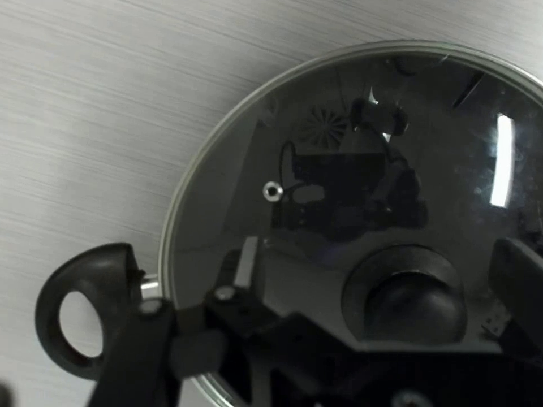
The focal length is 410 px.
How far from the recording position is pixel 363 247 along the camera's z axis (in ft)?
0.676

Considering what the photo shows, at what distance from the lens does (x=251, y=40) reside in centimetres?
31.5

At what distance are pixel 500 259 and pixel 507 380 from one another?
0.075m

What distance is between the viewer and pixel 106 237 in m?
0.358

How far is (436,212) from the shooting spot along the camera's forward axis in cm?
20.5

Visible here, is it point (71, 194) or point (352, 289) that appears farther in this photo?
point (71, 194)

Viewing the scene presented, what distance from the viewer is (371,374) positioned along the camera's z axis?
7.9 cm

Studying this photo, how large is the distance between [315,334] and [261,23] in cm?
27.4

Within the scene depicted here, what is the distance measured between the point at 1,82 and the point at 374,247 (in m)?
0.306

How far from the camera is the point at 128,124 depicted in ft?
1.097

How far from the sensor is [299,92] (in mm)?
210

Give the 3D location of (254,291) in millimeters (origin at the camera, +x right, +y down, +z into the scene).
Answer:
(-5, 26, 124)

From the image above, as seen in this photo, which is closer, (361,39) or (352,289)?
(352,289)

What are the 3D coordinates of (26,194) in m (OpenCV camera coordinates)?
(-0.198, -0.007, 0.352)

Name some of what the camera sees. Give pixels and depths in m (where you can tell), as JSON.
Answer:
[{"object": "lid", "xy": [444, 198]}, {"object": "knob", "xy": [416, 311], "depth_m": 0.168}, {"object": "pot handle", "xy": [104, 304], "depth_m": 0.230}]

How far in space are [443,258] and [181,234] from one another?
0.132 m

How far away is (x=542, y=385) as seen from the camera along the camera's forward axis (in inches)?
2.97

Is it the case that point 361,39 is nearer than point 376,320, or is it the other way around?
point 376,320
